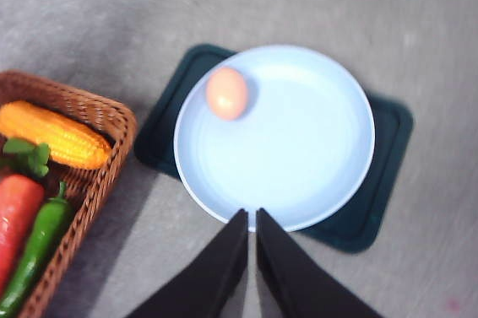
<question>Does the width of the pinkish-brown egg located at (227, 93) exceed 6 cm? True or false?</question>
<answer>false</answer>
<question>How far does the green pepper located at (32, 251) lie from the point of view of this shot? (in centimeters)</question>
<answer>Estimated at 34.2 cm.</answer>
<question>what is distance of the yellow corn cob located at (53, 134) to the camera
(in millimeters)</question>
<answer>Around 382 mm.</answer>
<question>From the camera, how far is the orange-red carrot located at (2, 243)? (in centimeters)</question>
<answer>Estimated at 34.6 cm.</answer>
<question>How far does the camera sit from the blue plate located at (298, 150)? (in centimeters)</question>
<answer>39.0 cm or so.</answer>
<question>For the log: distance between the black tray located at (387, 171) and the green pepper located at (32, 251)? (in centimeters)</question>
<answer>I get 33.4 cm.</answer>
